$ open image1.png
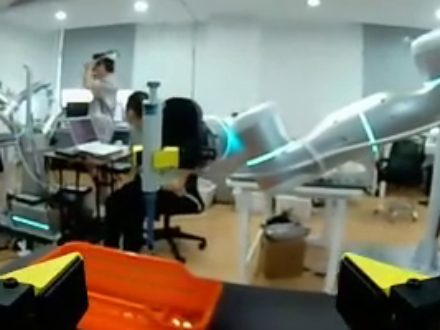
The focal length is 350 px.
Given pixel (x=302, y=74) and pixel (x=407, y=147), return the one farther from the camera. Pixel (x=302, y=74).
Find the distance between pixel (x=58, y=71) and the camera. About 19.1 feet.
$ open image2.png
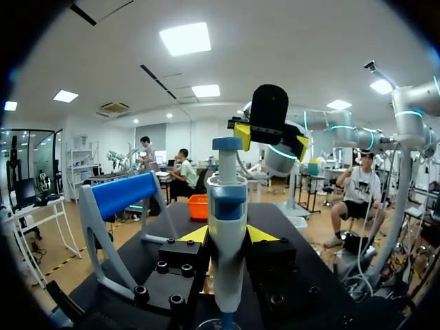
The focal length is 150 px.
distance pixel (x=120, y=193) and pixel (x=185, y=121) About 19.0 feet.
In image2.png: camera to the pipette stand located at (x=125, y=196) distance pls About 1.0 feet.
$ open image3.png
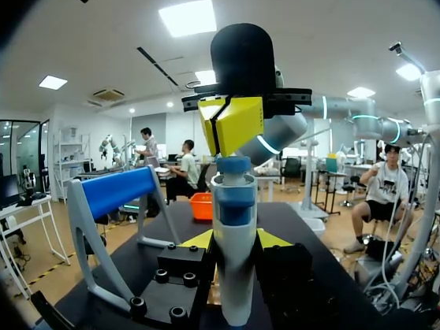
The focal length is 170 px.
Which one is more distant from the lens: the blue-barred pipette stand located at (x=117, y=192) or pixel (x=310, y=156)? Pixel (x=310, y=156).
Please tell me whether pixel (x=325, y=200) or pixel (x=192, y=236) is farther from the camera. Pixel (x=325, y=200).
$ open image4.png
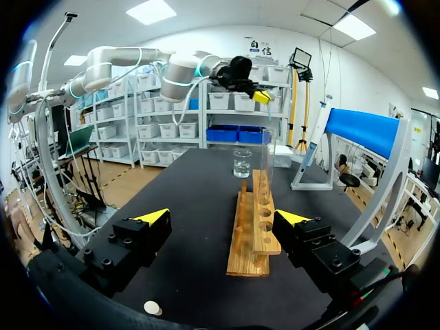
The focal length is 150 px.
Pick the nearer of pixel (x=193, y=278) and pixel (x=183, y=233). Pixel (x=193, y=278).
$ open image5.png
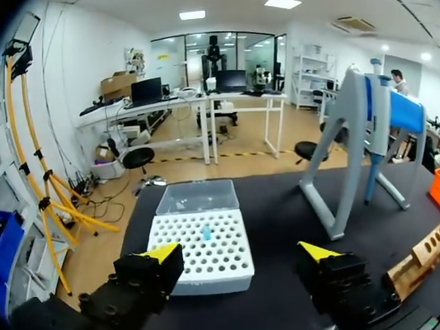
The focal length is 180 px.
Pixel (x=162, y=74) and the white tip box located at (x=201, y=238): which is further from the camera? Pixel (x=162, y=74).
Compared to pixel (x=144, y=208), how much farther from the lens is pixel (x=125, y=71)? About 8.5 feet.
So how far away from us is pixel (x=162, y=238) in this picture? About 0.7 feet.
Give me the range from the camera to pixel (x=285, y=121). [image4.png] About 7.0 feet.
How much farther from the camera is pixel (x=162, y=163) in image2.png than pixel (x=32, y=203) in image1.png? 10.3 feet.
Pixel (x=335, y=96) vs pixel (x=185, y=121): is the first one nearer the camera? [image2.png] Yes.
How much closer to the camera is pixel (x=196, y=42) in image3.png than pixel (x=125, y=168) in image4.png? 1.2 feet.
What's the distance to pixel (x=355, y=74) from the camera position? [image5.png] About 0.5 feet.
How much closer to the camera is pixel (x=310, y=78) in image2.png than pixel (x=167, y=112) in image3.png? 11.6 feet.
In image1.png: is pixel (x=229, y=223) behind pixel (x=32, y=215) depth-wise Yes.
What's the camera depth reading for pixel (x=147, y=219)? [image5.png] About 1.1 feet.
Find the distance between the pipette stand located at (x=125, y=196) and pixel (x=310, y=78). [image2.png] About 10.8 feet.
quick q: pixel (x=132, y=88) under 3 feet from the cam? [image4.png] No.
